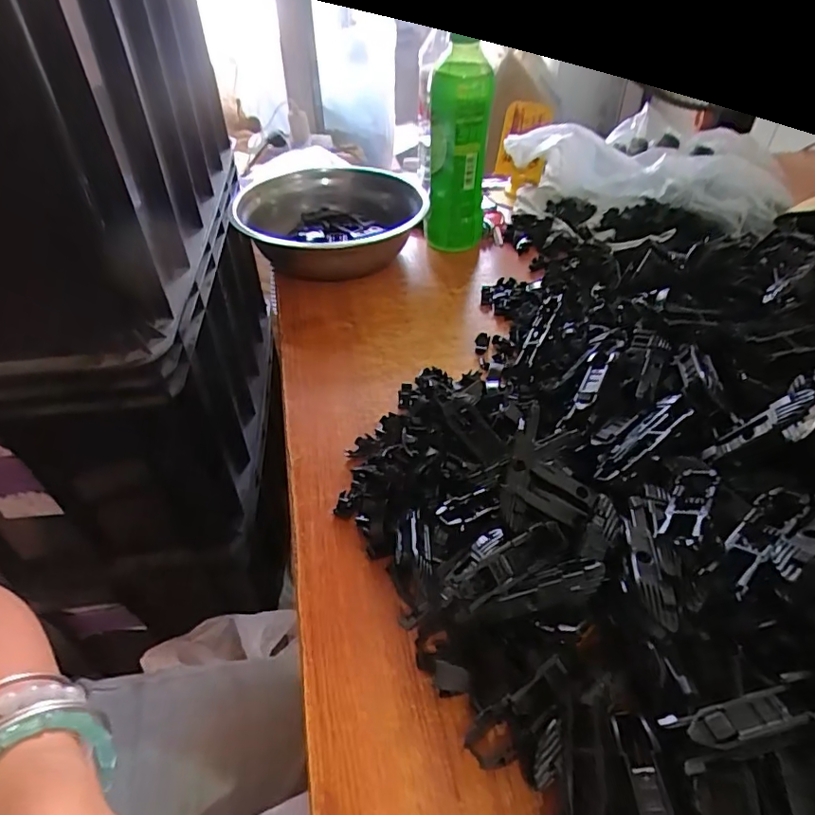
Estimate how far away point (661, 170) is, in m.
0.55
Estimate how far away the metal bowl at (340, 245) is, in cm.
58.4
